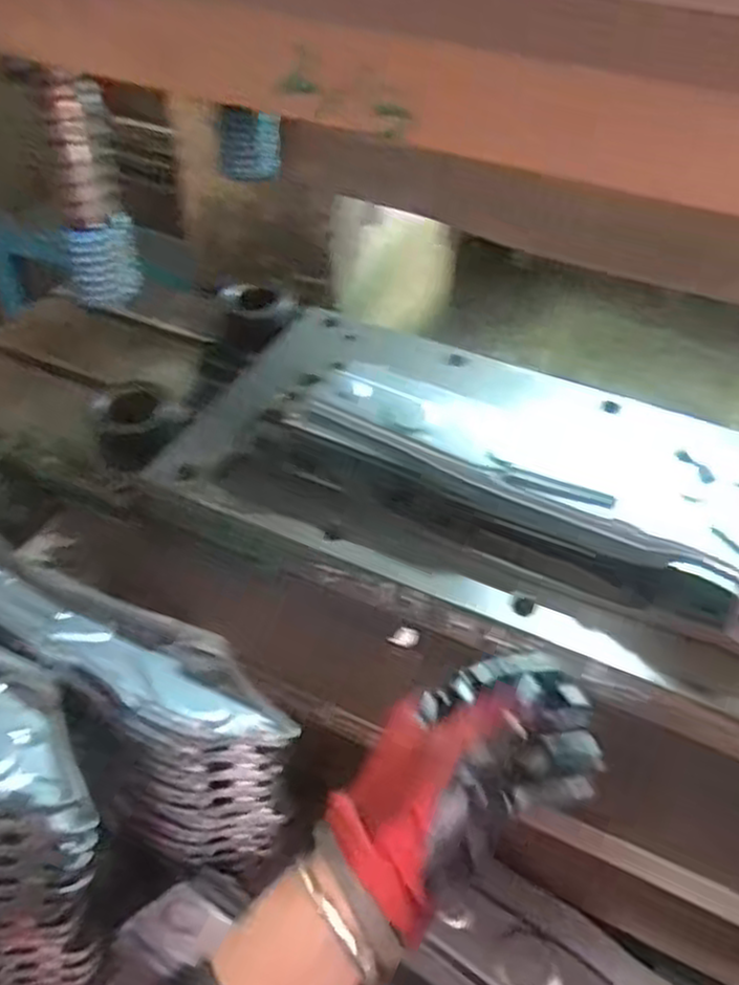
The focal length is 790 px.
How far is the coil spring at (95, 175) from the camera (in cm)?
54.2
